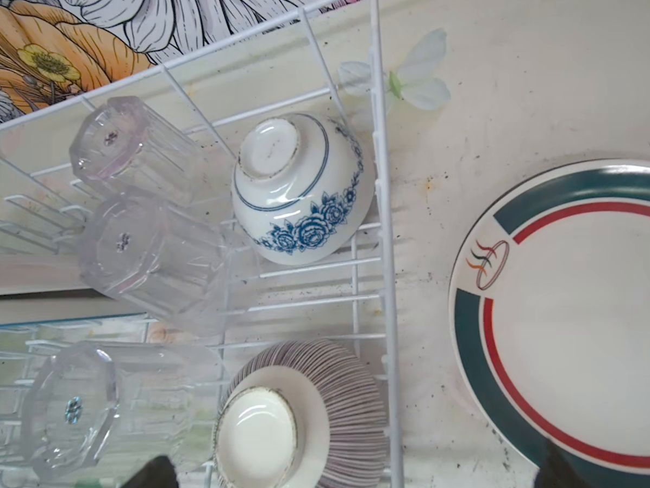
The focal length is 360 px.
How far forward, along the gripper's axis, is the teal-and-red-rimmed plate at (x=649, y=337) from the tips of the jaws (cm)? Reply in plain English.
The fingertips would draw even with the teal-and-red-rimmed plate at (x=649, y=337) after a forward move of 11.0 cm.

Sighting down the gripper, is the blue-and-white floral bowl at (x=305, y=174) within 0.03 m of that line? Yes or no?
No.

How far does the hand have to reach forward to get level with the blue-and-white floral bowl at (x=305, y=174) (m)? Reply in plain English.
The fingertips would draw even with the blue-and-white floral bowl at (x=305, y=174) after a forward move of 0.171 m.

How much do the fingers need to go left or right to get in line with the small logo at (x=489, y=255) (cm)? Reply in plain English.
For the fingers to line up with the small logo at (x=489, y=255), the hand should shift 9.3 cm to the right.

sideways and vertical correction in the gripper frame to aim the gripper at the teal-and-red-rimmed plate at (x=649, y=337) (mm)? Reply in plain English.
The alignment correction needed for the teal-and-red-rimmed plate at (x=649, y=337) in the gripper frame is 175 mm to the right and 43 mm down.

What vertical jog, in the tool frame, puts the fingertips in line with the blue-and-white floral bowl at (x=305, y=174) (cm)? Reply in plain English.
In the gripper frame, the vertical correction needed to align with the blue-and-white floral bowl at (x=305, y=174) is 3.2 cm up.

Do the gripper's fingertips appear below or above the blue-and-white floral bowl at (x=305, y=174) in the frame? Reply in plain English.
The gripper's fingertips appear below the blue-and-white floral bowl at (x=305, y=174) in the frame.

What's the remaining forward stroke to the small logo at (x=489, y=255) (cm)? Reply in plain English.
Looking down the gripper's axis, the fingertips are behind the small logo at (x=489, y=255) by 15.9 cm.

